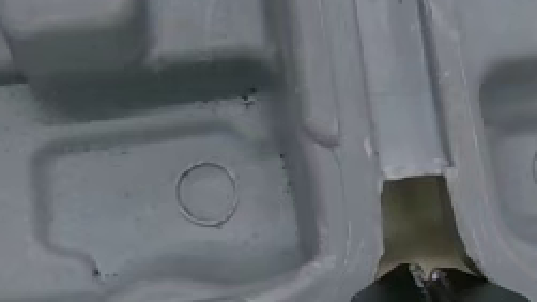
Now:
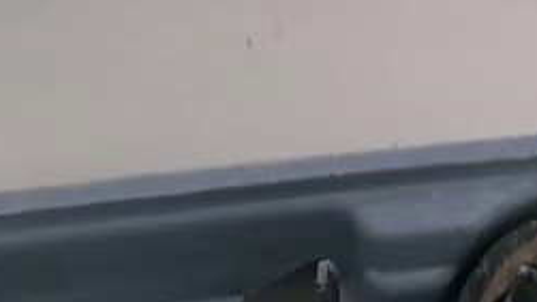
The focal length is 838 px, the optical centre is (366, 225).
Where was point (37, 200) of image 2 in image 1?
out of view
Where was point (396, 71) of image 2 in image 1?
out of view
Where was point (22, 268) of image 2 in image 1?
out of view
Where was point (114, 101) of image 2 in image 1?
out of view
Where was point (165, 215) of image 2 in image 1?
out of view
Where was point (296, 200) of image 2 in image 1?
out of view
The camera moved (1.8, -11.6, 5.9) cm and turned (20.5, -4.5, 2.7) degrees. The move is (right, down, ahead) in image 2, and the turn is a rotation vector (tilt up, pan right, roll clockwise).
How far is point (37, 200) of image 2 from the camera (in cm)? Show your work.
Same point in image 1: out of view, so can't triangulate
Depth: about 10.4 cm
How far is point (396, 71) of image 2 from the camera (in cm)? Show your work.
Same point in image 1: out of view, so can't triangulate
Depth: about 14.1 cm
